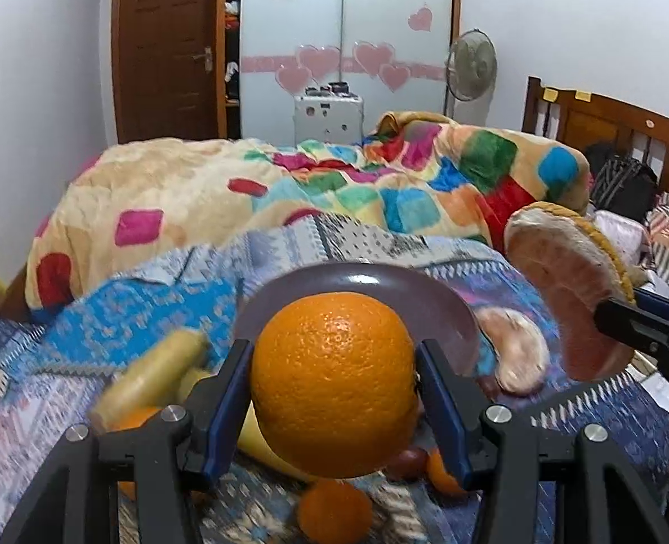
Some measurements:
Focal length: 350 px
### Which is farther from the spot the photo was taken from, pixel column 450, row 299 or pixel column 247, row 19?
Pixel column 247, row 19

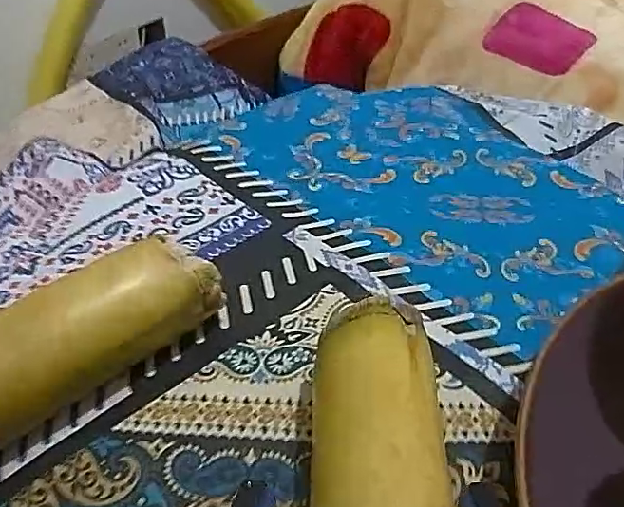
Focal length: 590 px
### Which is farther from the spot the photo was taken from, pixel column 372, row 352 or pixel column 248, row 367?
Pixel column 248, row 367

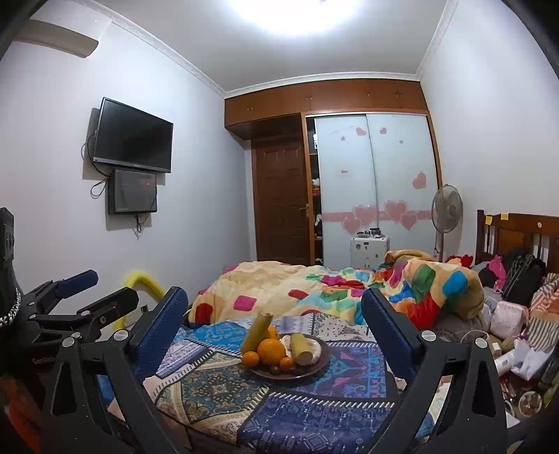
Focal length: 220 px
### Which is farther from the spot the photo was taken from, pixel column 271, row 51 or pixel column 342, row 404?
Pixel column 271, row 51

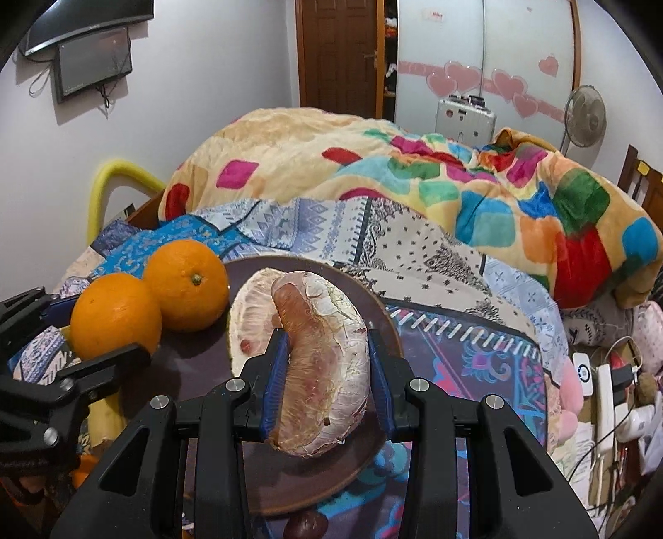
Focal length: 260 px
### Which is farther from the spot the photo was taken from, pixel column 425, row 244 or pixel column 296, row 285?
Pixel column 425, row 244

